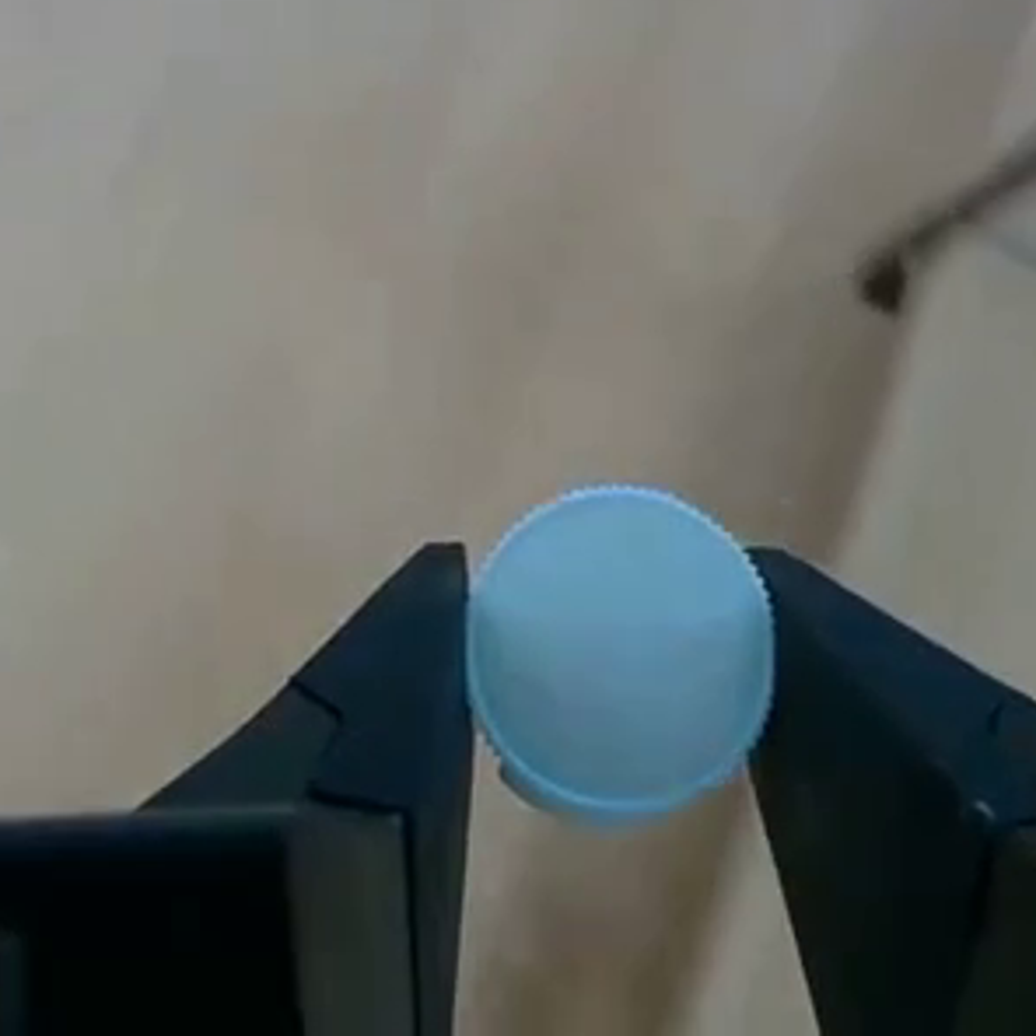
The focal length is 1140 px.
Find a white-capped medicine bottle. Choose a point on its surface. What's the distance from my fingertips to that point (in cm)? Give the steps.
Where the fingertips would meet: at (615, 614), depth ≈ 11.0 cm
White-capped medicine bottle: at (621, 649), depth ≈ 9.3 cm
Ahead = object depth − fingertip depth = 9.3 − 11.0 = -1.7 cm
Right of the fingertips ≈ -0.1 cm
Down from the fingertips ≈ 0.0 cm
Distance = √(ahead² + right² + down²) = √((-1.7)² + (-0.1)² + 0.0²) = 1.7 cm
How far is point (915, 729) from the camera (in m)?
0.071
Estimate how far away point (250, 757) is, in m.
0.065
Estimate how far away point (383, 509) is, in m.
0.288
